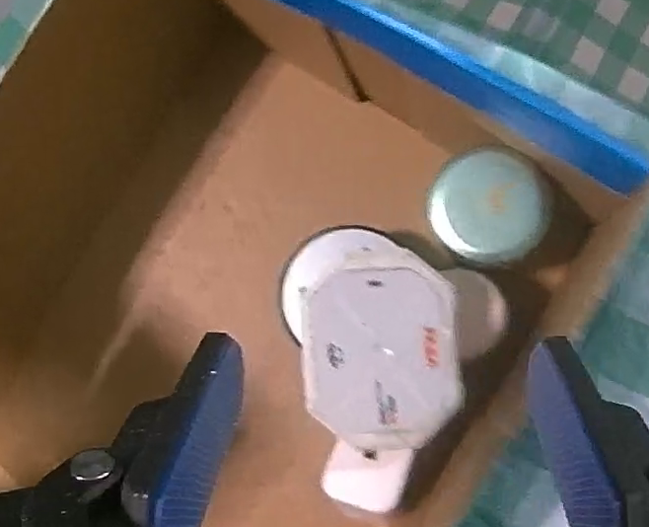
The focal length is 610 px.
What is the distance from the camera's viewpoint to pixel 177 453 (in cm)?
8.6

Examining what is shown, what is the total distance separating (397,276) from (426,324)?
0.018 meters

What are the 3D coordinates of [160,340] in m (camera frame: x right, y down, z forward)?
(-0.084, 0.041, 0.303)

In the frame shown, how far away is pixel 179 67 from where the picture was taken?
0.994ft

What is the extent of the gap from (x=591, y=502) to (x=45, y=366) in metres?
0.315

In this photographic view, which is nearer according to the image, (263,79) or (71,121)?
(71,121)

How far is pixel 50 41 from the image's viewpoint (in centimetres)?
22.2

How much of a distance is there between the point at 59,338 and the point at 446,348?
0.226 metres

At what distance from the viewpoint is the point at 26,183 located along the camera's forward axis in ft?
0.845

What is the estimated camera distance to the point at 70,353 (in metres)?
0.317

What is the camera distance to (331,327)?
20.0 cm

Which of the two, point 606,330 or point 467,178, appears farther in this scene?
point 606,330

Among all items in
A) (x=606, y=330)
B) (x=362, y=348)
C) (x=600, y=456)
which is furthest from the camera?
(x=606, y=330)

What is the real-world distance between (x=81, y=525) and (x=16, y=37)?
15.23 inches

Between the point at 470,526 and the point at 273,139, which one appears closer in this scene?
the point at 470,526

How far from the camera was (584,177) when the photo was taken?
0.184m

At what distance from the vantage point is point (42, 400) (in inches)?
12.57

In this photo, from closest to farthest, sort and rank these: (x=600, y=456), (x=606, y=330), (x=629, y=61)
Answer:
(x=600, y=456)
(x=606, y=330)
(x=629, y=61)

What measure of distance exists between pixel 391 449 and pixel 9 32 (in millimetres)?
365

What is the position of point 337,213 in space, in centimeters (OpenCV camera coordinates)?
(0.6, -2.3, 28.6)

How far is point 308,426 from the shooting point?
280mm

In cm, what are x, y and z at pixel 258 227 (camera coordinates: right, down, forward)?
(-3.2, -1.7, 29.6)

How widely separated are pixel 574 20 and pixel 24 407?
618 mm
